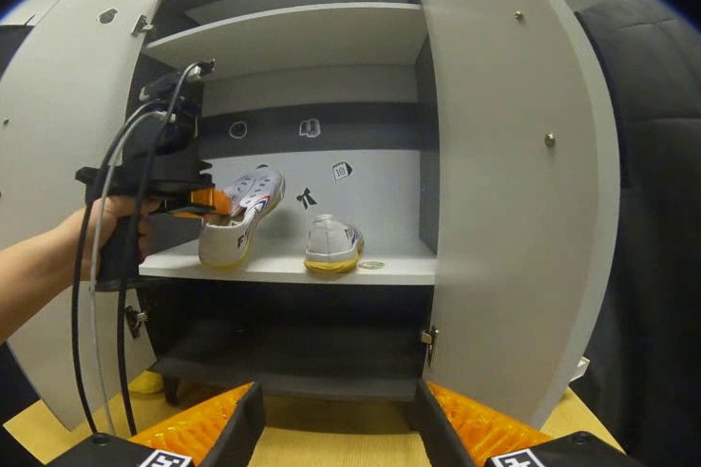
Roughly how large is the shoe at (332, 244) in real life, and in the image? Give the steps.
Real span ≈ 7.0 cm
Endpoints: (308, 241), (362, 249)
Apparent span = √((362 - 308)² + (249 - 241)²) = 55 px
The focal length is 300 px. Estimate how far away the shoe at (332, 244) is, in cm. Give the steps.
Depth = focal length · real span / apparent span = 300 · 7.0 / 55 = 38.2 cm
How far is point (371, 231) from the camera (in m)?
0.64
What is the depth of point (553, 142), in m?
0.12
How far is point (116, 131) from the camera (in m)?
0.33
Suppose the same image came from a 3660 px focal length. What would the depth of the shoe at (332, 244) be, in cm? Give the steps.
Depth = focal length · real span / apparent span = 3660 · 7.0 / 55 = 465.8 cm
